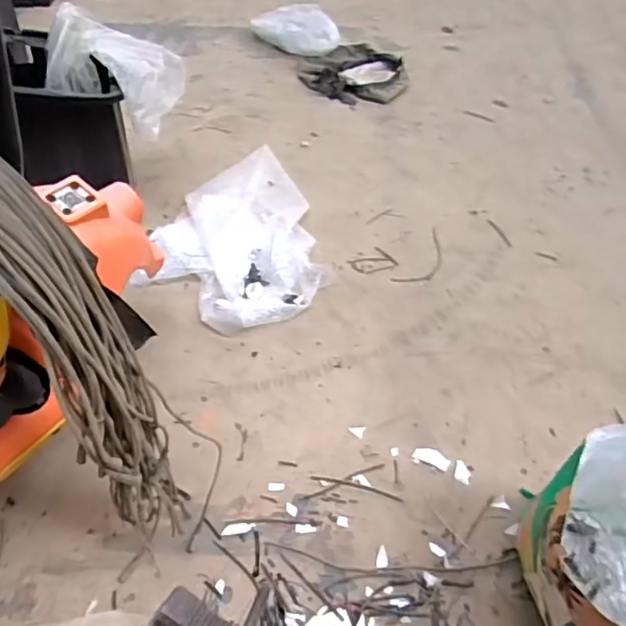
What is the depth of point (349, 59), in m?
1.685
